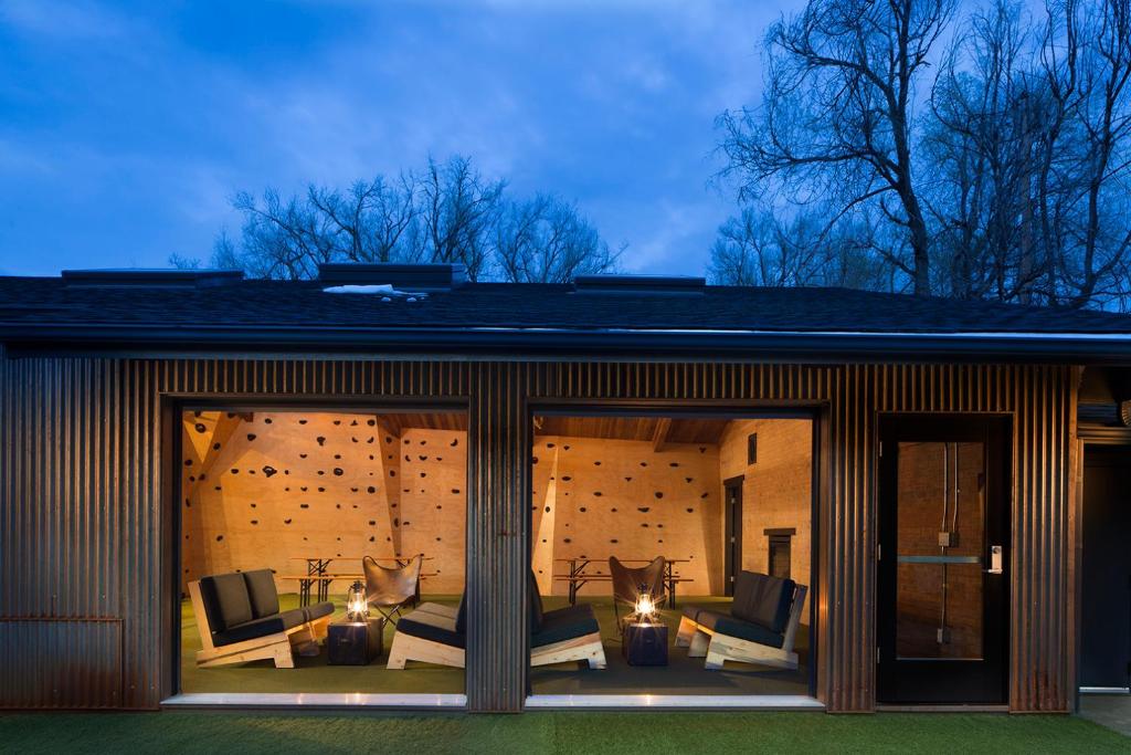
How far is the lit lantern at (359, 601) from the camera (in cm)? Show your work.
Opposite edges: (357, 580), (357, 622)
Real size ≈ 37.8 cm
Size in the image = 622 - 580 = 42 px
Focal length ≈ 930 px
Depth = focal length · real size / size in the image = 930 · 37.8 / 42 = 837.0 cm
